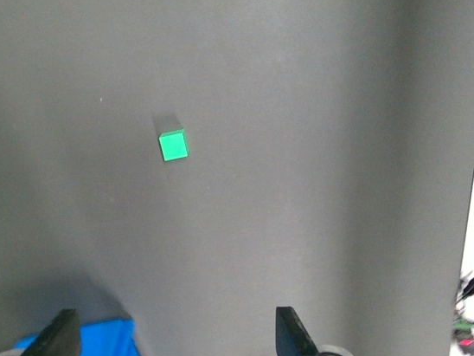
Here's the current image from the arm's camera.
From this photo, how wide is the green cube?
Answer: 39 mm.
i need the depth for the green cube
Answer: 497 mm.
